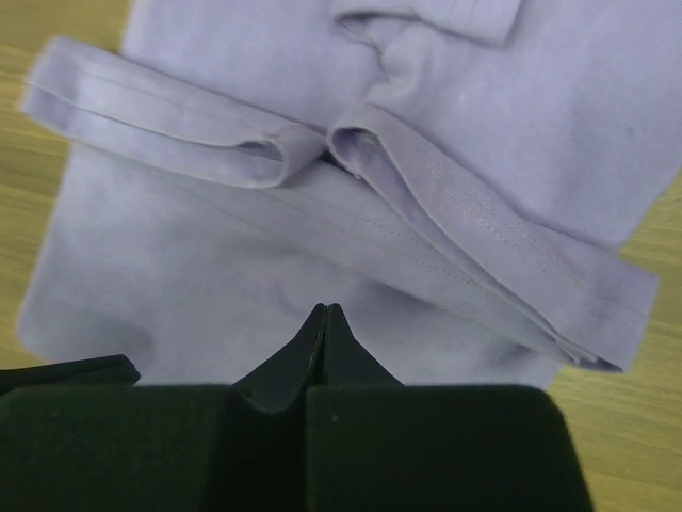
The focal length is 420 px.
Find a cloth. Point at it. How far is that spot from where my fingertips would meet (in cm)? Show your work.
Where the fingertips would meet: at (328, 313), depth ≈ 14.9 cm
Cloth: at (509, 160), depth ≈ 15.6 cm
Forward = object depth − fingertip depth = 15.6 − 14.9 = 0.7 cm
Right of the fingertips ≈ 6.7 cm
Down from the fingertips ≈ -5.6 cm
Distance = √(forward² + right² + down²) = √(0.7² + 6.7² + (-5.6)²) = 8.8 cm
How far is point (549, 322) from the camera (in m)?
0.140
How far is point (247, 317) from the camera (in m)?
0.193
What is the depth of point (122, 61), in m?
0.172
